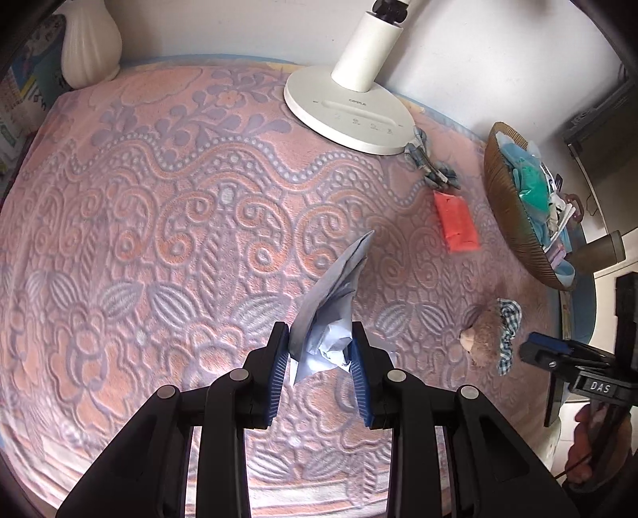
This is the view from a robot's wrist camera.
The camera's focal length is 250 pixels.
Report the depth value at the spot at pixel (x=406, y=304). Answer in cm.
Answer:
18.3 cm from the camera.
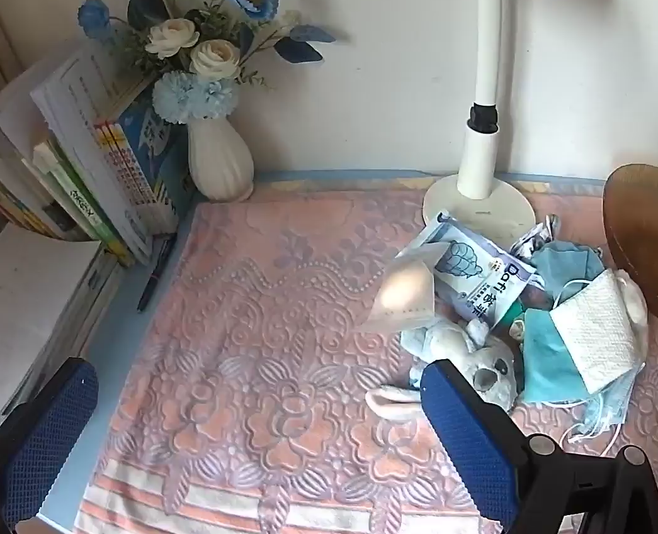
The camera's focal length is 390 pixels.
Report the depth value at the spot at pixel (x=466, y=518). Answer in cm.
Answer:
27.3 cm from the camera.
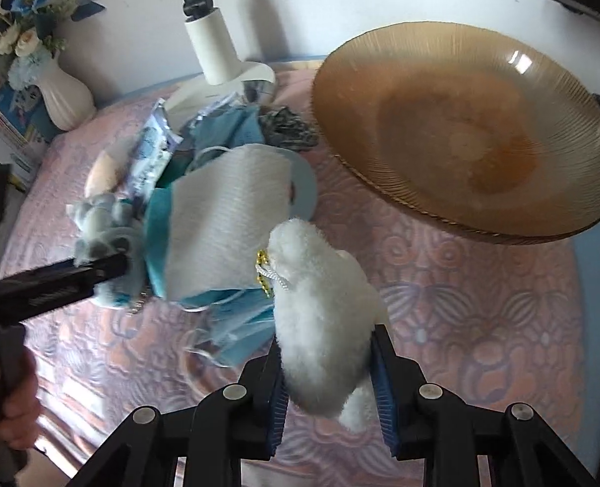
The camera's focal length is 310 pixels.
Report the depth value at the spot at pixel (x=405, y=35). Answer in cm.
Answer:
25.1 cm from the camera.
